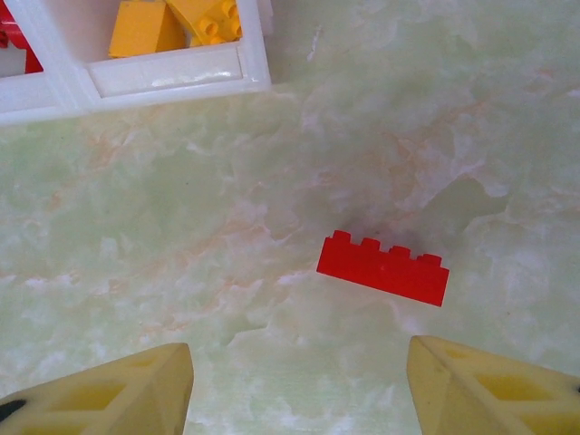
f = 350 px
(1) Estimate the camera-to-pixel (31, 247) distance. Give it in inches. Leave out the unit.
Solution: 9.7
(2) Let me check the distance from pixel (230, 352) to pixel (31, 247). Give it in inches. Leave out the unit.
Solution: 6.4
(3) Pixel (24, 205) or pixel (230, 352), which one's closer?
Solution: pixel (230, 352)
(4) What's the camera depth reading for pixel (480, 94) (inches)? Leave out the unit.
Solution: 8.5
